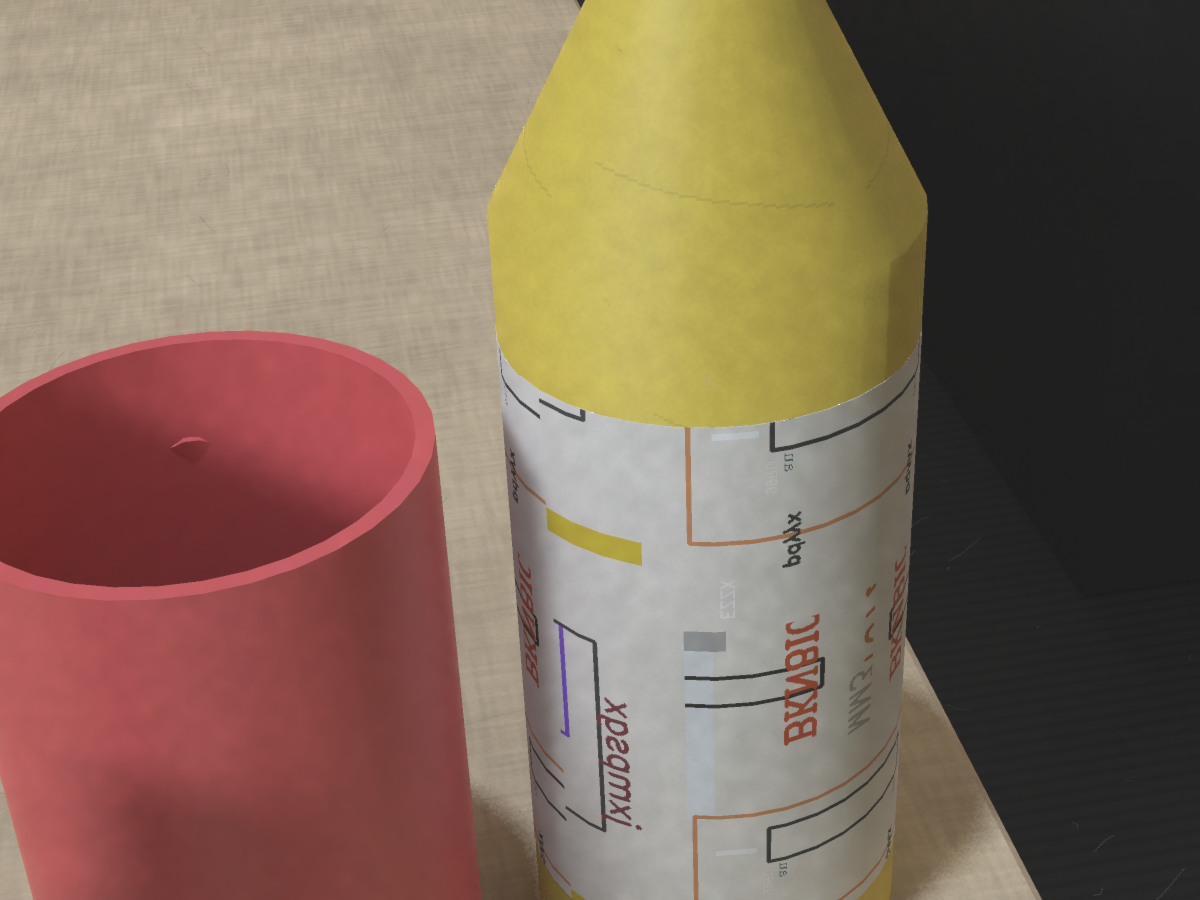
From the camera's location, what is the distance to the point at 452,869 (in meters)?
0.323

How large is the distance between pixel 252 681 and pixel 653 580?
63 mm

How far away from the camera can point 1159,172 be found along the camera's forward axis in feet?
4.421

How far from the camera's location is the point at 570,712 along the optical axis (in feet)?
1.065

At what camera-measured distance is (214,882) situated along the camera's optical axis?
0.291 m

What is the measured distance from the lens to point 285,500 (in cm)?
34.0

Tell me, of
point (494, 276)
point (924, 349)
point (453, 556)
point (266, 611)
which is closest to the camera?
point (266, 611)

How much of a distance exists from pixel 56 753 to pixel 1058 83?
1277 millimetres

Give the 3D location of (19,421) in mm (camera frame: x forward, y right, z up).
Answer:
(311, -92, 5)

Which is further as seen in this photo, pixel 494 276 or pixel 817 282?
pixel 494 276

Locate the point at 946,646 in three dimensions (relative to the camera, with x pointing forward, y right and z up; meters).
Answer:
(1.495, 0.264, -0.150)

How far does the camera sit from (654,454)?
0.287m

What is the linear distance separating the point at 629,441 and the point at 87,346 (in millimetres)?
316

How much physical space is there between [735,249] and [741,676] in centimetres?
7.3

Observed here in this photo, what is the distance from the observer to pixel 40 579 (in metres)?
0.268

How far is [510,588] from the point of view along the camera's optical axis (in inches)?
17.93

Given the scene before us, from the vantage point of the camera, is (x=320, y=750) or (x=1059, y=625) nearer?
(x=320, y=750)

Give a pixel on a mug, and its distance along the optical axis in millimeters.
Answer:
[237,677], 272 millimeters
